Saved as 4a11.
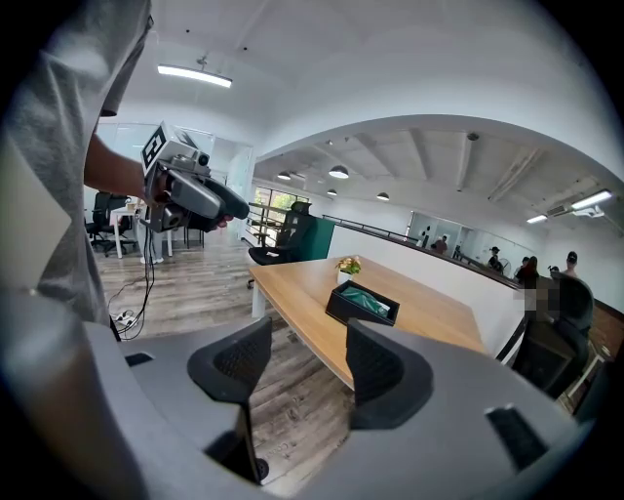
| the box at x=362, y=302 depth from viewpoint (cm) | 44 |
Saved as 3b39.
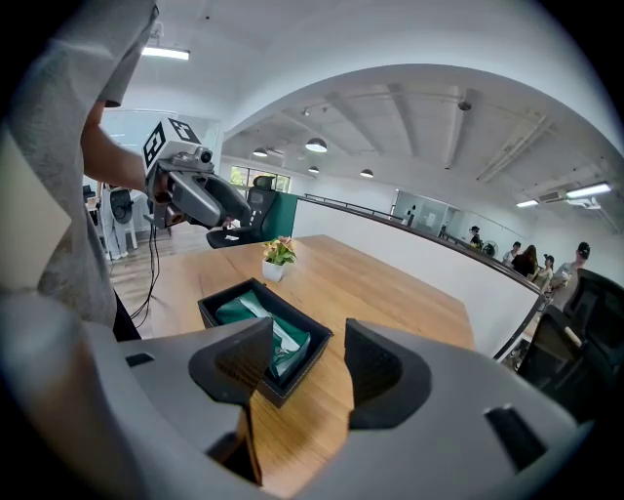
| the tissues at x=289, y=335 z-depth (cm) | 22 |
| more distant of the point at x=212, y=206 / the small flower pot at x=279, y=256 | small flower pot at x=279, y=256 |
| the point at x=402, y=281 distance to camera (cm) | 66 |
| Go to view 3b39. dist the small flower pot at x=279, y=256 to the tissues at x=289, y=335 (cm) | 26 |
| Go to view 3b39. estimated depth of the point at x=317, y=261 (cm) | 69 |
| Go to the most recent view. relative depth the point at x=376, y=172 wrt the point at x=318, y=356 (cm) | 512 |
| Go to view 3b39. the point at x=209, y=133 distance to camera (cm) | 270 |
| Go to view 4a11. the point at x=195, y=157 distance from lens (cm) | 17 |
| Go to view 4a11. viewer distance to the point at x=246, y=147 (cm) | 325 |
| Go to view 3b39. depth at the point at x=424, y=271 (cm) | 71 |
